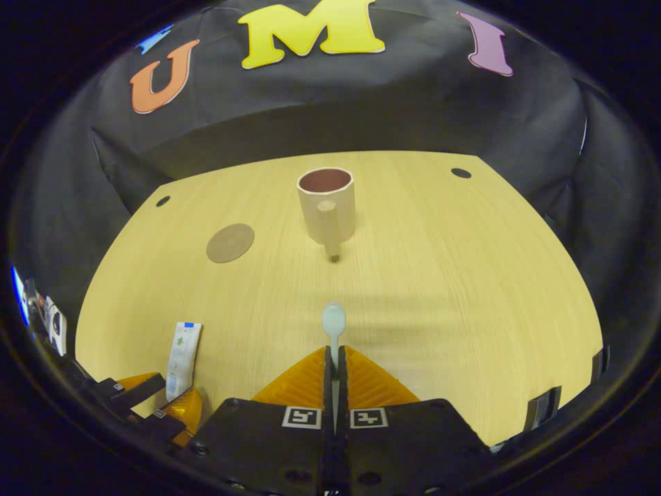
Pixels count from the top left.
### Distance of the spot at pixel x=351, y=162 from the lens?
Roughly 0.532 m

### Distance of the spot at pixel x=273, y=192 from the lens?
Roughly 0.465 m

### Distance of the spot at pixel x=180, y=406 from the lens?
Roughly 0.121 m

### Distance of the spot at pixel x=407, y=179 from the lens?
Roughly 0.453 m

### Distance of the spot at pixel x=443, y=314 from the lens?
Roughly 0.231 m

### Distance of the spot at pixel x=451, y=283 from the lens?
Roughly 0.261 m

